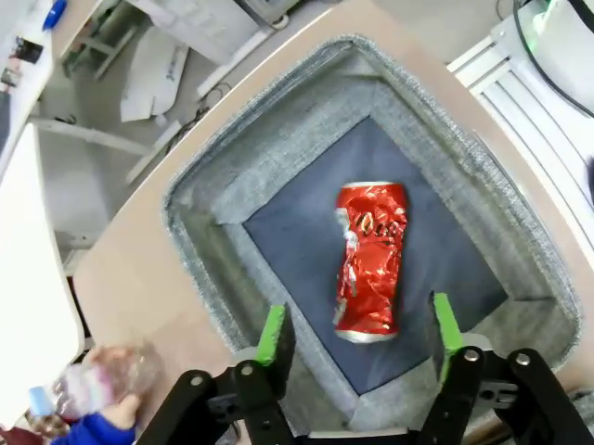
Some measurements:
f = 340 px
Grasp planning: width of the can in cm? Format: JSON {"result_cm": 4.6}
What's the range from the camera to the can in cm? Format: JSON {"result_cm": 24.8}
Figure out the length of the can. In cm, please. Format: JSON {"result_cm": 11.9}
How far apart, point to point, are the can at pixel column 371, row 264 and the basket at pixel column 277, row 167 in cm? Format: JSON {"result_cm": 13.0}
